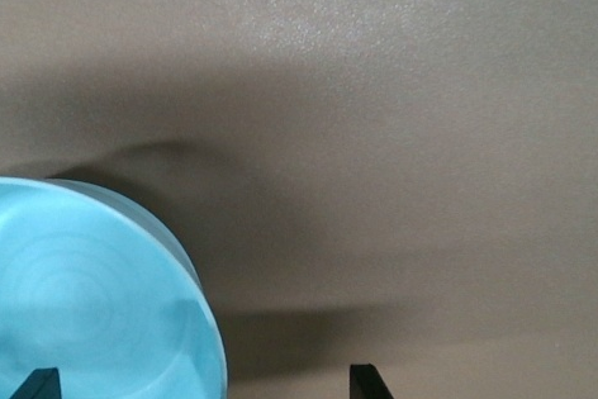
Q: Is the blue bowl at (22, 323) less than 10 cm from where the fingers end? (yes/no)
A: Yes.
